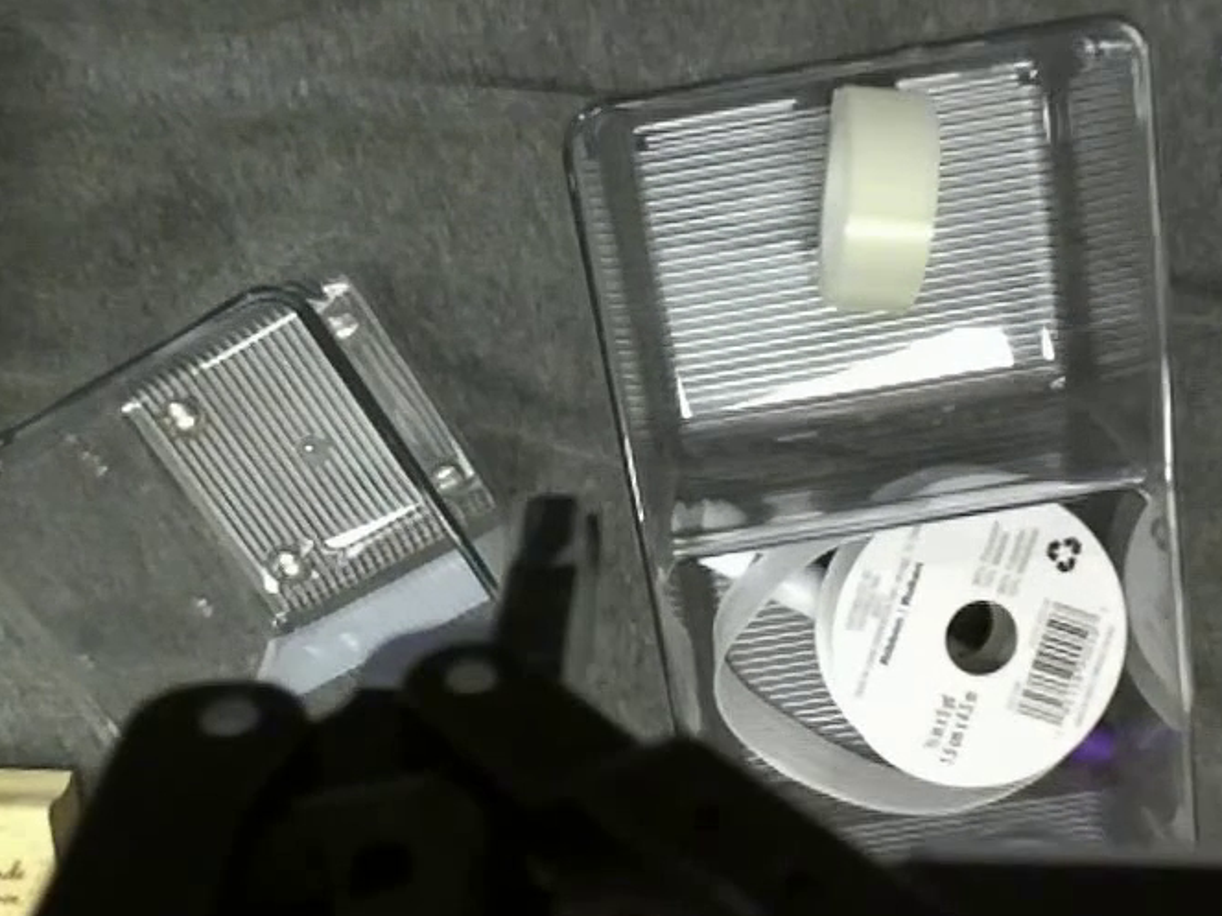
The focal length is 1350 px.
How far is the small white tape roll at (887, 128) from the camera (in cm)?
32.1
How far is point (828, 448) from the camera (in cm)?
37.7
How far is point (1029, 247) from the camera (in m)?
0.360
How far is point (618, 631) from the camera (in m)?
0.400
